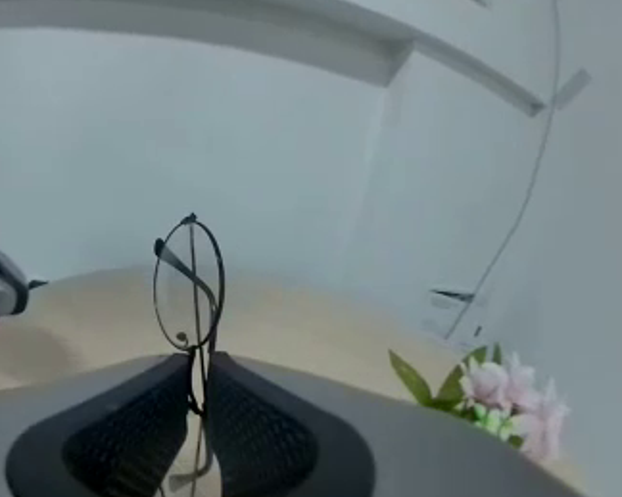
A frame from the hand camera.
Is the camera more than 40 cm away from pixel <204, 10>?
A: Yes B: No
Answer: A
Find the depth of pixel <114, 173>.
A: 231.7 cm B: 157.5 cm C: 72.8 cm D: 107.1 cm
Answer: C
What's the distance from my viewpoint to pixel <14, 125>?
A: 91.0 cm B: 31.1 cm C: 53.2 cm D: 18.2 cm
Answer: C
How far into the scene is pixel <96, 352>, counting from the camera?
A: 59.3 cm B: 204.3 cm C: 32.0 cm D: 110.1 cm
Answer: C
